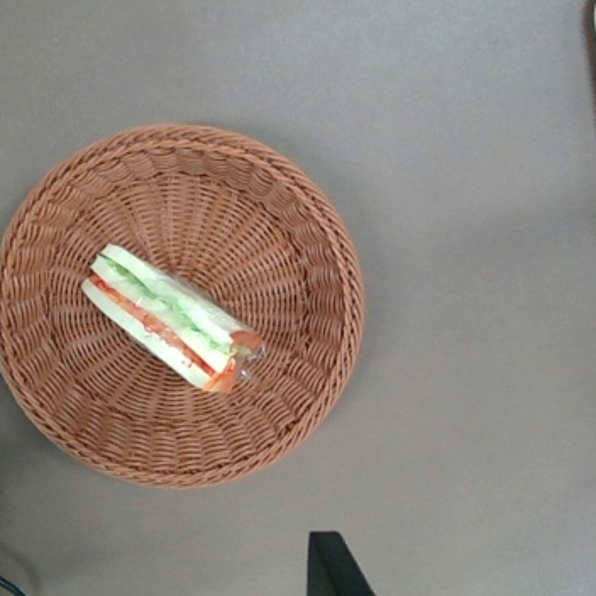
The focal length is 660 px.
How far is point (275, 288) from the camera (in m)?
0.554
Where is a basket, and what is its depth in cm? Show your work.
Location: (51, 385)
Edges: (176, 126), (176, 486)
Size in the image = 486 − 126 = 360 px
Actual size ≈ 29.1 cm
Depth = focal length × actual size / size in the image = 660 × 29.1 / 360 = 53.4 cm
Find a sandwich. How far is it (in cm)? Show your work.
Location: (171, 320)
Edges: (147, 349), (190, 288)
Size in the image = √((190 − 147)² + (349 − 288)²) = 75 px
Actual size ≈ 5.5 cm
Depth = focal length × actual size / size in the image = 660 × 5.5 / 75 = 48.4 cm
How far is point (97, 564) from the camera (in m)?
0.631
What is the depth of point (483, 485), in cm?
62.4
